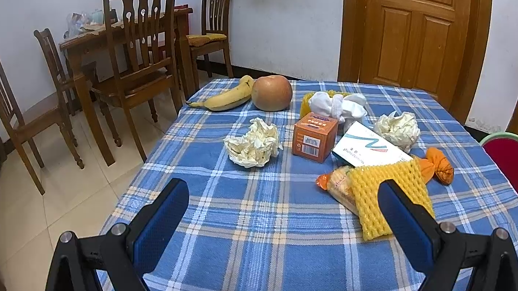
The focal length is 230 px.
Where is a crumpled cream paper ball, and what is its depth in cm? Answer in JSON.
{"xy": [252, 148], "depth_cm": 26.2}
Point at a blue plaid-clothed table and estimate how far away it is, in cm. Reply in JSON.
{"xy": [258, 239], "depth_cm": 18.4}
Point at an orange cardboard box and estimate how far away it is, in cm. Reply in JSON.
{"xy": [315, 138], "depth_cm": 26.6}
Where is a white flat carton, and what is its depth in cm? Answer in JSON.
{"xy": [371, 148], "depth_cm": 24.4}
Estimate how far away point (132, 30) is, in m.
0.735
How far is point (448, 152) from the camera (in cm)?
28.9
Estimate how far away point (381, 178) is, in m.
0.200
